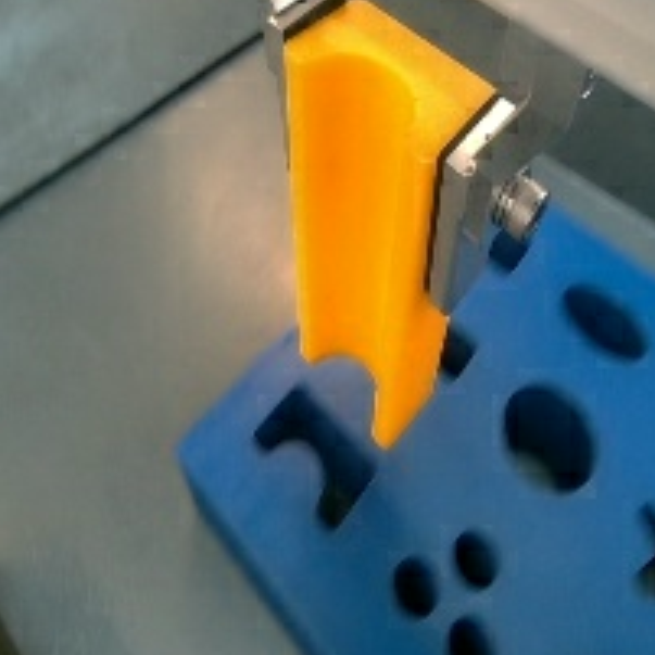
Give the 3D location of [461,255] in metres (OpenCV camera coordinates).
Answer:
(0.029, -0.012, 0.109)

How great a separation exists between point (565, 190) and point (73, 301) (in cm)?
35.8

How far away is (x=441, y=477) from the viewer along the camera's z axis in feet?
0.723

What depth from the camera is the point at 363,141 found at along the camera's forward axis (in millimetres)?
123

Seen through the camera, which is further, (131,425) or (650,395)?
(131,425)

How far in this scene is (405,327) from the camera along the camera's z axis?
0.430 ft

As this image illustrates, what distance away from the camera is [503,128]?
0.321 feet

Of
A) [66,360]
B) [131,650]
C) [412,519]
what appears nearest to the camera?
[412,519]

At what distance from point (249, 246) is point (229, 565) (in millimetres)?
167

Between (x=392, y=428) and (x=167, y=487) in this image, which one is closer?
(x=392, y=428)

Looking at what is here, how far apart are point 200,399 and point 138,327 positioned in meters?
0.060

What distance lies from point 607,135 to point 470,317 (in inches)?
7.79

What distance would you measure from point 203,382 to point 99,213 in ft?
0.475

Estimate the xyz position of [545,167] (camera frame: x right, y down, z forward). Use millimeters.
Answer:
(175, -96, 395)

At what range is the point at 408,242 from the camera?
0.113 m

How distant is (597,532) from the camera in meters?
0.207

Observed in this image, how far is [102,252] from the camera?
35.7 cm

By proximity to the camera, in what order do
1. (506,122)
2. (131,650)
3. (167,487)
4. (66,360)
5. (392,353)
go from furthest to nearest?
(66,360), (167,487), (131,650), (392,353), (506,122)

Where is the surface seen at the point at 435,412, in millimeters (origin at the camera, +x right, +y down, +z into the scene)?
(50, 30, 236)

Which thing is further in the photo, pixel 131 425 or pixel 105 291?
pixel 105 291

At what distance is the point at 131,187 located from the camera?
38.8 cm

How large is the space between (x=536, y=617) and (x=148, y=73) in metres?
0.410

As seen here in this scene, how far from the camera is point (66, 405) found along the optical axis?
29.9 centimetres
